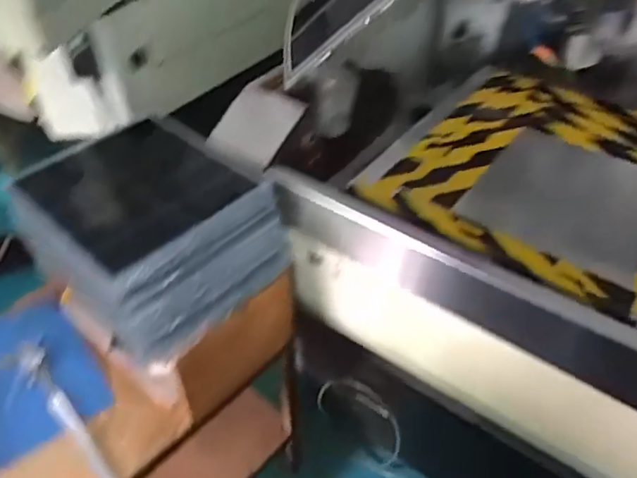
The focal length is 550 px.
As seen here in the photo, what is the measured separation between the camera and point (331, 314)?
98.4 centimetres

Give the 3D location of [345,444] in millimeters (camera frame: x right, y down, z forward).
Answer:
(73, 550, 1466)

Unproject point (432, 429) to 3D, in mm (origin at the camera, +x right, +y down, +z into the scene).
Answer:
(280, 467, 1348)

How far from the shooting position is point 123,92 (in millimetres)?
1600

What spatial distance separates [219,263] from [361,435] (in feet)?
2.827

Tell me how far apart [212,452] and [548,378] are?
31.38 inches

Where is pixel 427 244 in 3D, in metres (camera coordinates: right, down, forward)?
(0.150, 0.007, 0.756)

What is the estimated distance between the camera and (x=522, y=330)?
0.814m

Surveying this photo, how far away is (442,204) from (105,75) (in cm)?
109.3

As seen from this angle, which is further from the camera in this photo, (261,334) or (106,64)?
(106,64)

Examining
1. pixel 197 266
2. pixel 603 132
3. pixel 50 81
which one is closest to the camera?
pixel 197 266

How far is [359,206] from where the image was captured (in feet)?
2.715

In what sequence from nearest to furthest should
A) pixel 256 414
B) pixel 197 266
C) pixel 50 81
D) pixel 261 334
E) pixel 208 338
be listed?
pixel 197 266
pixel 208 338
pixel 261 334
pixel 256 414
pixel 50 81

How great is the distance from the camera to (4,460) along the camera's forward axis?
898 millimetres

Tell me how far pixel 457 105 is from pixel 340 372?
0.728 metres

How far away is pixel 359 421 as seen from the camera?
1478mm

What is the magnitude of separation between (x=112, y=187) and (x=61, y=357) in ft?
1.378

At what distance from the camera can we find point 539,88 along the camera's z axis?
1171 millimetres

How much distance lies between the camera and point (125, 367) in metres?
1.010

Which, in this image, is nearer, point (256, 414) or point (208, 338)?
point (208, 338)

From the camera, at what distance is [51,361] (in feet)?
3.462

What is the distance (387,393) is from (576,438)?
24.47 inches

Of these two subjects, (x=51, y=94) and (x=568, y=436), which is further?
(x=51, y=94)
